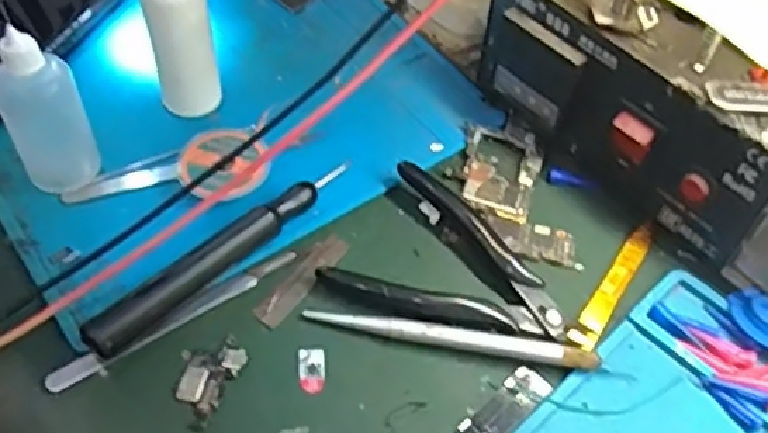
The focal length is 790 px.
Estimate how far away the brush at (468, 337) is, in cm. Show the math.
Edge pixels: (301, 313), (600, 362)
Actual size parallel to the image plane ≈ 13.3 cm
Size in pixels = √((600 - 301)² + (362 - 313)²) = 303 px
Distance from the camera = focal length × actual size / size in pixels = 790 × 13.3 / 303 = 34.7 cm
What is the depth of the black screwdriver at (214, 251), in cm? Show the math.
Edge pixels: (91, 349), (345, 164)
Actual size parallel to the image plane ≈ 14.4 cm
Size in pixels = √((345 - 91)² + (349 - 164)²) = 314 px
Distance from the camera = focal length × actual size / size in pixels = 790 × 14.4 / 314 = 36.2 cm
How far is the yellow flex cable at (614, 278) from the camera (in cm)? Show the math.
Edge pixels: (651, 226), (576, 345)
Actual size parallel to the image plane ≈ 6.6 cm
Size in pixels = √((651 - 576)² + (345 - 226)²) = 141 px
Distance from the camera = focal length × actual size / size in pixels = 790 × 6.6 / 141 = 37.0 cm
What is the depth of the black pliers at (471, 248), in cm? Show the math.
Edge pixels: (316, 271), (567, 337)
Actual size parallel to the image plane ≈ 12.0 cm
Size in pixels = √((567 - 316)² + (337 - 271)²) = 260 px
Distance from the camera = focal length × actual size / size in pixels = 790 × 12.0 / 260 = 36.5 cm
